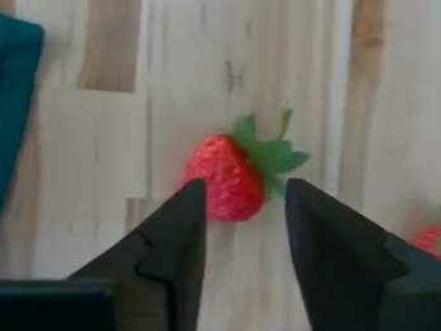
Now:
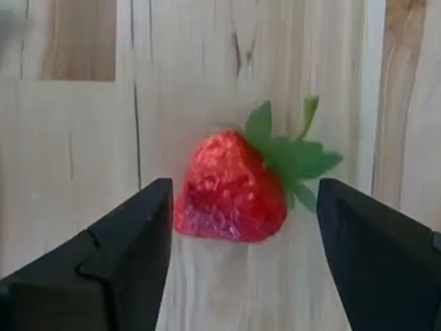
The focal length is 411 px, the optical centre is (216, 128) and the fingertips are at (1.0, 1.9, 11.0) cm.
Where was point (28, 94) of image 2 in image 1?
[66, 99]
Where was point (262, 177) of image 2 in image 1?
[246, 169]
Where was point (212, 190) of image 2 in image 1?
[207, 176]
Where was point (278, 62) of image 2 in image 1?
[262, 83]
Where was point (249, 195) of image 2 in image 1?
[235, 180]
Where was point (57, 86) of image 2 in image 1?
[89, 95]
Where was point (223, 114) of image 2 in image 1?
[217, 121]
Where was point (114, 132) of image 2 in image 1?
[131, 132]
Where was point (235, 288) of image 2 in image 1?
[223, 264]
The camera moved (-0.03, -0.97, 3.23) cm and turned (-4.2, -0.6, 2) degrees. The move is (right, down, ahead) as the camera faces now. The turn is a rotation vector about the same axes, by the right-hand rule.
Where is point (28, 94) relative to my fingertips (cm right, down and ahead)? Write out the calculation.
Same point in image 1: (66, 99)
Lens distortion: small
Corrected for the turn = (66, 99) rotated by (4.2, 0.6, -2) degrees = (68, 74)
Parallax in x = 68 - 28 = 40 px
Pixels from centre = 68 - 216 = -148 px
Depth = (focal length × move right - pixels from centre × move ahead) / parallax = (411 × (-0.03) - (-148) × 3.23) / 40 = (-12.33 - (-478.04)) / 40 = 465.71 / 40 = 11.6 cm
Right of the camera = (x - centre x) × depth / focal length = (28 - 216) × 11.6 / 411 = -5.3 cm
Down from the camera = (y - centre y) × depth / focal length = (94 - 128) × 11.6 / 411 = -1.0 cm
From the fingertips = (right, down, depth) - fingertips = (-5.3, -1.0, 11.6) - (1.0, 1.9, 11.0) = (-6.3, -2.9, 0.6) cm
Between the fingers? no
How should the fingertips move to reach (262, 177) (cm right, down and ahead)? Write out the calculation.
Same point in image 1: (246, 169)
Lens distortion: small
Corrected for the turn = (246, 169) rotated by (4.2, 0.6, -2) degrees = (251, 138)
Parallax in y = 138 - 177 = -39 px
Pixels from centre = 138 - 128 = 10 px
Depth = (focal length × move down - pixels from centre × move ahead) / parallax = (411 × (-0.97) - 10 × 3.23) / (-39) = (-398.67 - 32.3) / (-39) = -430.97 / (-39) = 11.1 cm
Right of the camera = (x - centre x) × depth / focal length = (262 - 216) × 11.1 / 411 = 1.2 cm
Down from the camera = (y - centre y) × depth / focal length = (177 - 128) × 11.1 / 411 = 1.3 cm
From the fingertips = (right, down, depth) - fingertips = (1.2, 1.3, 11.1) - (1.0, 1.9, 11.0) = (0.2, -0.6, 0.1) cm
Between the fingers? yes
